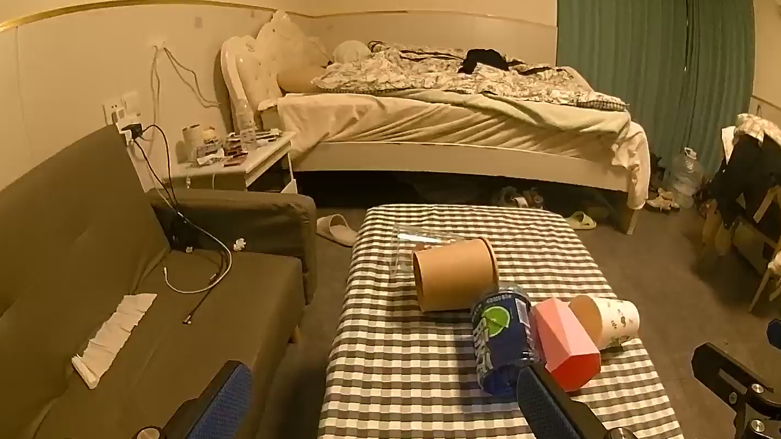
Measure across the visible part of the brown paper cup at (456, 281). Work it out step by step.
Real size: about 7.8 cm
Edge pixels: (451, 243), (461, 310)
Size in pixels = sqrt((461 - 451)^2 + (310 - 243)^2) = 68 px
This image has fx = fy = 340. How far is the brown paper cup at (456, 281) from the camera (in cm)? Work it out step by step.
Depth = focal length * real size / size in pixels = 340 * 7.8 / 68 = 39.0 cm
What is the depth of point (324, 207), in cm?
173.5
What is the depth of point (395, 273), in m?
0.482
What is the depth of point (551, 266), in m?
0.486
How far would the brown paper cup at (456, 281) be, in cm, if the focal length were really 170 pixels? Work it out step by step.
Depth = focal length * real size / size in pixels = 170 * 7.8 / 68 = 19.5 cm
